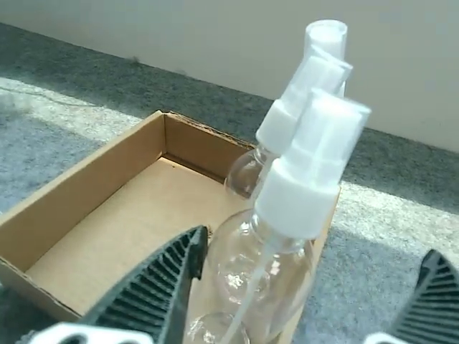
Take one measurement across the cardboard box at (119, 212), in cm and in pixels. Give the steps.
Physical span ~ 16.6 cm
Edges: (8, 285), (234, 138)
Span in pixels = sqrt((234 - 8)**2 + (285 - 138)**2) = 270 px
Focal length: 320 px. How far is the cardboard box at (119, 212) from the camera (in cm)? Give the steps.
Distance from the camera = focal length * physical span / span in pixels = 320 * 16.6 / 270 = 19.7 cm
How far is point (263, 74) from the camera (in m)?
0.375
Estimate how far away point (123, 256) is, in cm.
20.4
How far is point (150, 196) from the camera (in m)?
0.244
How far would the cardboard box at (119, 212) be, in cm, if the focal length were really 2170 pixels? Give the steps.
Distance from the camera = focal length * physical span / span in pixels = 2170 * 16.6 / 270 = 133.4 cm
